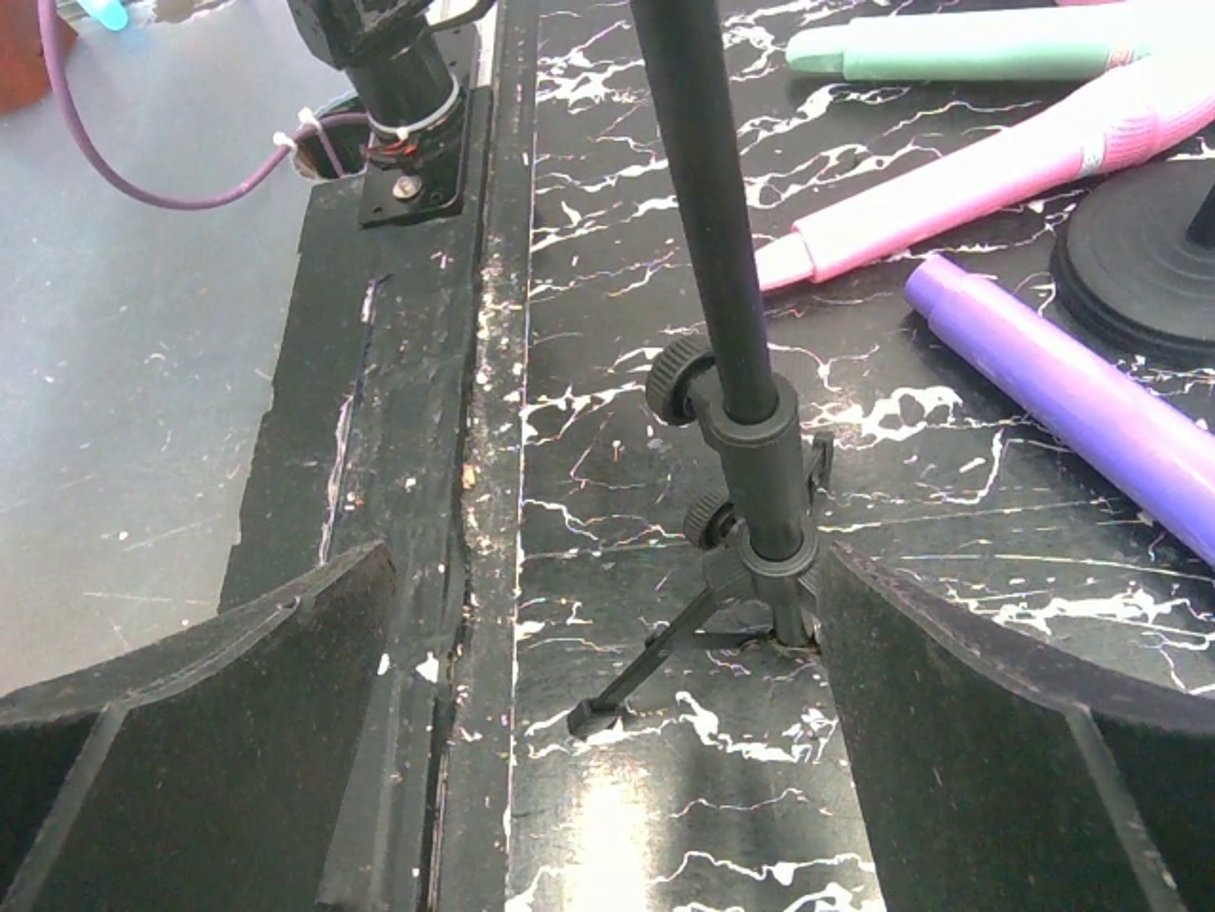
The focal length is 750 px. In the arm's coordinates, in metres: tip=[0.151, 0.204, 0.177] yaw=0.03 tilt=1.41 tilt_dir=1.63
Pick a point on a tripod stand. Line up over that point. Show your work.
Tripod stand: pixel (756, 527)
Going straight down, the gripper lands at: (693, 729)
Gap right in the image ~ 0.032 m
Gap up in the image ~ 0.020 m
Image right, in the arm's axes = (cos(yaw), sin(yaw)) = (cos(0.03), sin(0.03)) = (1.000, 0.030)
Image up, in the arm's axes = (-sin(yaw), cos(yaw)) = (-0.030, 1.000)
Move = gap right * image right + gap up * image up = 0.032 * (1.000, 0.030) + 0.020 * (-0.030, 1.000) = (0.031, 0.021) m
New position = tip + move = (0.151, 0.204) + (0.031, 0.021) = (0.182, 0.225) m
Distance to move = sqrt(0.031**2 + 0.021**2) = 0.037 m
Lined up before the move (within 0.02 m)? 0.037 >= 0.02, so no
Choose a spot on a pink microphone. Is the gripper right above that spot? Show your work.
Pink microphone: pixel (1153, 103)
Going straight down, the gripper lands at: (693, 729)
Gap right in the image ~ 0.231 m
Gap up in the image ~ 0.251 m
Image right, in the arm's axes = (cos(yaw), sin(yaw)) = (cos(0.03), sin(0.03)) = (1.000, 0.030)
Image up, in the arm's axes = (-sin(yaw), cos(yaw)) = (-0.030, 1.000)
Move = gap right * image right + gap up * image up = 0.231 * (1.000, 0.030) + 0.251 * (-0.030, 1.000) = (0.223, 0.258) m
New position = tip + move = (0.151, 0.204) + (0.223, 0.258) = (0.374, 0.462) m
Distance to move = sqrt(0.223**2 + 0.258**2) = 0.341 m
Lined up (within 0.02 m)? 0.341 >= 0.02, so no
